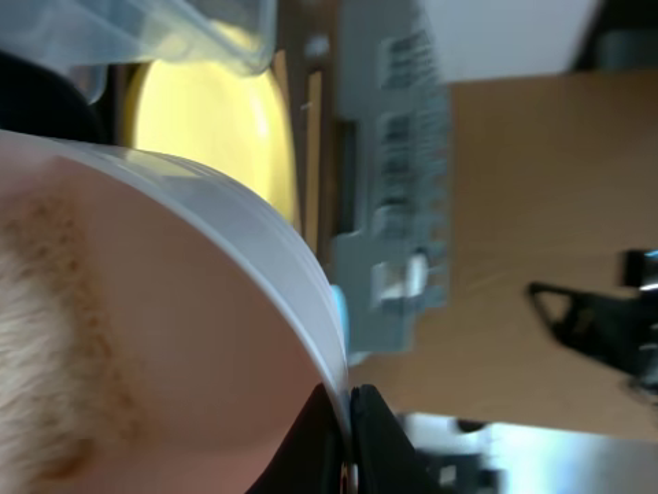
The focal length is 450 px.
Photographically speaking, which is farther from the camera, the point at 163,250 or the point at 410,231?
the point at 410,231

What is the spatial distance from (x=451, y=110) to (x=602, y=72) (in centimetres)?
32.9

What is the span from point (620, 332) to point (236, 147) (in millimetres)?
363

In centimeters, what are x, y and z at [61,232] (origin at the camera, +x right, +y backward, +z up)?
(-7.3, -12.3, 0.4)

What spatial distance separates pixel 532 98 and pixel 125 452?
109.1 centimetres

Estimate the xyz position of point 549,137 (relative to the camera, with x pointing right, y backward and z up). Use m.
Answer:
(0.499, -0.991, 0.247)

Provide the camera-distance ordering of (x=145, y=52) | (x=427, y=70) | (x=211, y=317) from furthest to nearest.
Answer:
(x=427, y=70) > (x=145, y=52) > (x=211, y=317)

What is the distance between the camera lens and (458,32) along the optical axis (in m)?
0.832

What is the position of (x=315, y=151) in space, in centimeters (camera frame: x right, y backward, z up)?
(-1.4, -48.9, 10.4)

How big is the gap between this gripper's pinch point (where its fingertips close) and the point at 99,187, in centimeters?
8.1

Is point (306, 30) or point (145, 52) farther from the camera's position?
point (306, 30)

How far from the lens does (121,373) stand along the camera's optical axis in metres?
0.137

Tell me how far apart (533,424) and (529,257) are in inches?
15.43

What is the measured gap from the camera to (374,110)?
56.1 cm

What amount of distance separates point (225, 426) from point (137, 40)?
0.451 ft

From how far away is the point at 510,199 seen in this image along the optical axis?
1020mm

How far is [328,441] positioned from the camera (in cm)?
7.0

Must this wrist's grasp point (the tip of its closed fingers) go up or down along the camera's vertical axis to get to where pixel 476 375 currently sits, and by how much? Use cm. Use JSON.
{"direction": "down", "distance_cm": 27.3}

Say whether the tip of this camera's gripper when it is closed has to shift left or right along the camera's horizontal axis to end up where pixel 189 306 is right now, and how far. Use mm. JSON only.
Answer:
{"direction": "left", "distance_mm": 42}

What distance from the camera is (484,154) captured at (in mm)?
1036

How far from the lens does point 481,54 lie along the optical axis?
3.001 ft

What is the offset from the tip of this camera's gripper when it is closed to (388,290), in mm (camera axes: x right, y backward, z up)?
(73, -459, -20)

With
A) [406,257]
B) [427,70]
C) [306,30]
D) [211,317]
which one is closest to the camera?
[211,317]

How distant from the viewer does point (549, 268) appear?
0.998 metres

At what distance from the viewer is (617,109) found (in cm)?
94.6

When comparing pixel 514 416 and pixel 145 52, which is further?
pixel 514 416

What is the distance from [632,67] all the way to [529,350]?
0.655m
